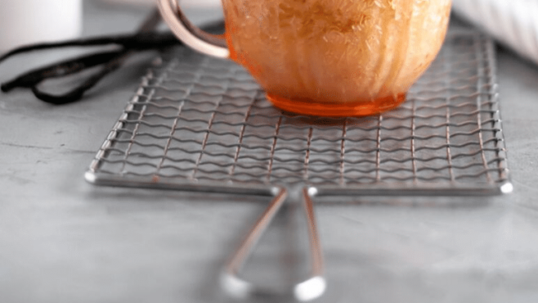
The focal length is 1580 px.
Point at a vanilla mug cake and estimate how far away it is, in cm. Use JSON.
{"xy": [325, 6], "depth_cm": 52.8}
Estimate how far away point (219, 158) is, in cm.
51.0
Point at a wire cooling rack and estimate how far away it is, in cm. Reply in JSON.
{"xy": [304, 150], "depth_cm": 51.2}
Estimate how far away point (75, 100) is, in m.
0.574
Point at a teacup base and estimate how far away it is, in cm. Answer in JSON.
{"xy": [336, 107], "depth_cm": 54.4}
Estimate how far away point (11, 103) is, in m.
0.573
